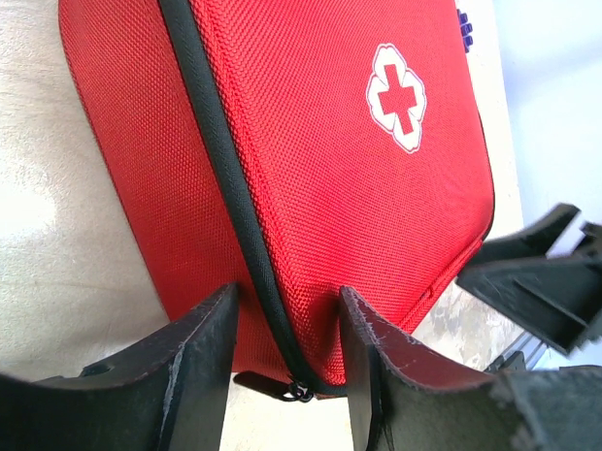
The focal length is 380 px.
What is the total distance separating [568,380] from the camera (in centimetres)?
3.3

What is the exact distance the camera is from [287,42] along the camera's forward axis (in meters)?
0.14

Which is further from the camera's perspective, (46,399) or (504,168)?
(504,168)

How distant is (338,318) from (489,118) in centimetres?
62.5

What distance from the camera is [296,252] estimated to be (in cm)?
13.3

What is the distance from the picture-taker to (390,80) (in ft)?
0.65

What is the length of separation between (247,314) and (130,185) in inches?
3.00

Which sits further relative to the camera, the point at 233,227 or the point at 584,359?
the point at 584,359

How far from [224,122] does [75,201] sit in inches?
3.67

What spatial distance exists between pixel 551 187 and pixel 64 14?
79.4cm

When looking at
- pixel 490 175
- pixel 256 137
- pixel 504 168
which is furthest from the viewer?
pixel 504 168

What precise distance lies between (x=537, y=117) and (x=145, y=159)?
0.79 metres

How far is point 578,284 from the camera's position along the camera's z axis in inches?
9.21

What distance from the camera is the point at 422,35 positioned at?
0.23 metres

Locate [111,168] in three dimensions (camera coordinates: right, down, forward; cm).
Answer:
(-8.5, -2.6, 17.0)

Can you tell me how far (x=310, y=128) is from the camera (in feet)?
0.47

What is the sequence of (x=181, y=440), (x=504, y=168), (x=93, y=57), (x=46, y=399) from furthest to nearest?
(x=504, y=168) → (x=93, y=57) → (x=181, y=440) → (x=46, y=399)

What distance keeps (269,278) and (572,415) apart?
0.336 ft

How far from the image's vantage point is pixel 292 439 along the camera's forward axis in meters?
0.24

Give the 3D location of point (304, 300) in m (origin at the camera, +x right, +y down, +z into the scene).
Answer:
(0.001, 0.026, 0.132)

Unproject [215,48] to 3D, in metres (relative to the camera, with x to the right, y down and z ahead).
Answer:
(-0.027, -0.055, 0.117)

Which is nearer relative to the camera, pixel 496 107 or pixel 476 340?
pixel 476 340

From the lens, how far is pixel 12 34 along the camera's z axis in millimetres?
159
